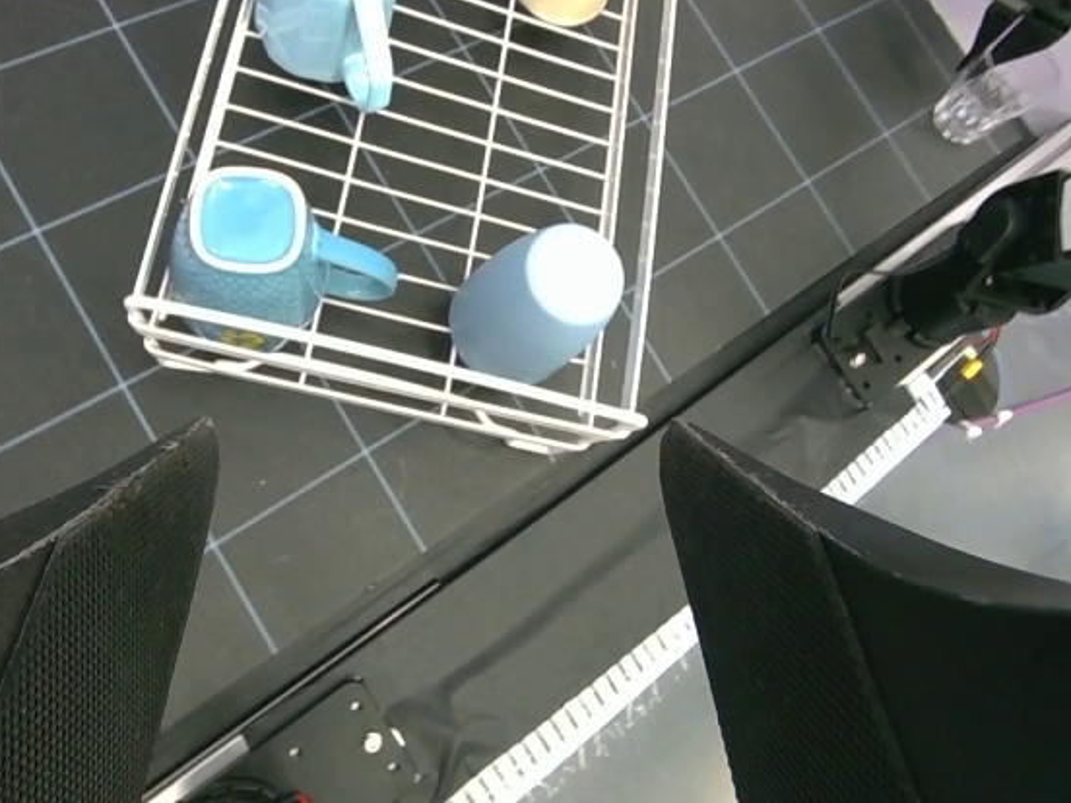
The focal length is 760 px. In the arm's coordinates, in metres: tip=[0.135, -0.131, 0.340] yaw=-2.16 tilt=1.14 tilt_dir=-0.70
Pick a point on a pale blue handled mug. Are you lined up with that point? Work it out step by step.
Pale blue handled mug: pixel (253, 255)
Spot straight below the gripper: (314, 506)
Gap right in the picture ≈ -0.041 m
Gap up in the picture ≈ 0.101 m
Picture right, in the arm's axes = (cos(yaw), sin(yaw)) = (cos(-2.16), sin(-2.16)) = (-0.556, -0.831)
Picture up, in the arm's axes = (-sin(yaw), cos(yaw)) = (0.831, -0.556)
Move = gap right · picture right + gap up · picture up = -0.041 · (-0.556, -0.831) + 0.101 · (0.831, -0.556) = (0.107, -0.022) m
Target = tip + move = (0.135, -0.131) + (0.107, -0.022) = (0.242, -0.153) m
Length of the move = √(0.107² + (-0.022)²) = 0.109 m
Lined up (within 0.02 m)? 0.109 ≥ 0.02, so no
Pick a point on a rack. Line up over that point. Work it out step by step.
Rack: pixel (520, 125)
Spot straight below the gripper: (314, 506)
Gap right in the picture ≈ 0.139 m
Gap up in the picture ≈ 0.273 m
Picture right, in the arm's axes = (cos(yaw), sin(yaw)) = (cos(-2.16), sin(-2.16)) = (-0.556, -0.831)
Picture up, in the arm's axes = (-sin(yaw), cos(yaw)) = (0.831, -0.556)
Move = gap right · picture right + gap up · picture up = 0.139 · (-0.556, -0.831) + 0.273 · (0.831, -0.556) = (0.150, -0.267) m
Target = tip + move = (0.135, -0.131) + (0.150, -0.267) = (0.285, -0.398) m
Length of the move = √(0.150² + (-0.267)²) = 0.306 m
Lined up before moving (within 0.02 m)? 0.306 ≥ 0.02, so no
